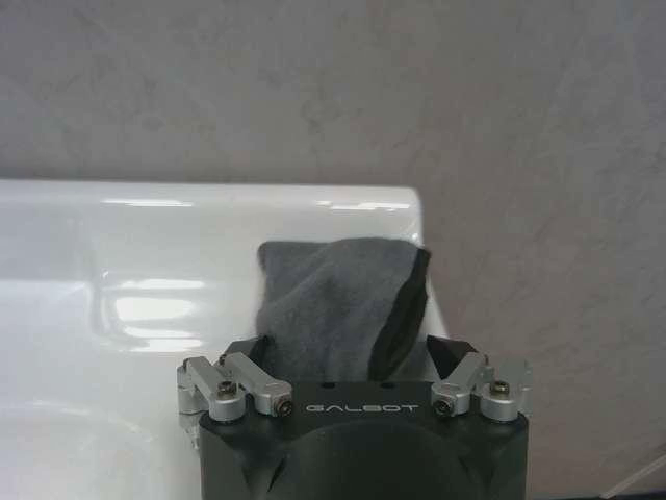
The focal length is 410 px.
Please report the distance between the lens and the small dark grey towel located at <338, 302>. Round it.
Estimated at 20 centimeters.
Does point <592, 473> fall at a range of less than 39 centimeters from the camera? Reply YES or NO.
NO
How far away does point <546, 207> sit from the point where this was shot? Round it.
It's 31 centimeters away.
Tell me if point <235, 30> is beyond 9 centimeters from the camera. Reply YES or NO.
YES
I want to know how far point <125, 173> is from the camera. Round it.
The camera is 26 centimeters from point <125, 173>.
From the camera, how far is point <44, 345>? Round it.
It's roughly 24 centimeters from the lens.
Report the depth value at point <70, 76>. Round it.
22 centimeters, roughly.
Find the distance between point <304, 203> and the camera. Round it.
26 centimeters.
